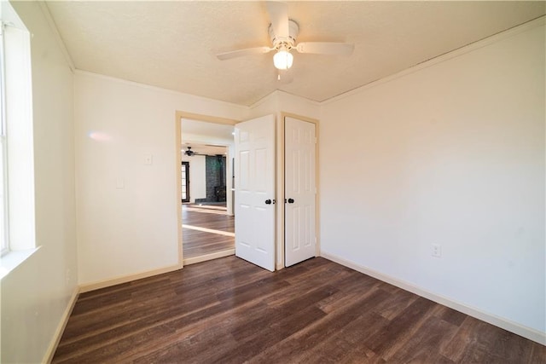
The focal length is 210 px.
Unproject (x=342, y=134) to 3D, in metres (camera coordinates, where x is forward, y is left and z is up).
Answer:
(2.86, -0.96, 0.66)

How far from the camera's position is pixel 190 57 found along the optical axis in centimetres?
195

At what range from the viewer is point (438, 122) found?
1999 millimetres

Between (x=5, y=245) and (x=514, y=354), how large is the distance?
128 inches

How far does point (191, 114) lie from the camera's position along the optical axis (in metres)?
2.81

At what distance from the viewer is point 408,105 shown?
2.20 meters

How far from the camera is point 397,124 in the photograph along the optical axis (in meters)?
2.29

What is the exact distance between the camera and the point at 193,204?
30.9 ft

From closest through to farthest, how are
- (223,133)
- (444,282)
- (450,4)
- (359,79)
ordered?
(450,4), (444,282), (359,79), (223,133)

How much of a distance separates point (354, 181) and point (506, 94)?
1.50m

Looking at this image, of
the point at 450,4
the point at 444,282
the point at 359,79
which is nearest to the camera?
the point at 450,4

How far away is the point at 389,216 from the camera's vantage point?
2379 millimetres

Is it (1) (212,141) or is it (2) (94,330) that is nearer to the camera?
(2) (94,330)

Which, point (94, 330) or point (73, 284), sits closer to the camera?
point (94, 330)

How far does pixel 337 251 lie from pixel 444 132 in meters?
1.90

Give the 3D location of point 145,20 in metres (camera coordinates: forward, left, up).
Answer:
(1.48, 0.91, 1.16)

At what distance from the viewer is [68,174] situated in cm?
193

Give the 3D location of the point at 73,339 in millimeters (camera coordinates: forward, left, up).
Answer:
(1563, 1501, -1189)

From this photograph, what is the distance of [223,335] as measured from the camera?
161cm

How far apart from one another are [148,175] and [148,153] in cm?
27

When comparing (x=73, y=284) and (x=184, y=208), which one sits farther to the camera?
(x=184, y=208)

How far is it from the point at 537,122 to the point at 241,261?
3250 mm

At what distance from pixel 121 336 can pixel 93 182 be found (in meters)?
1.55
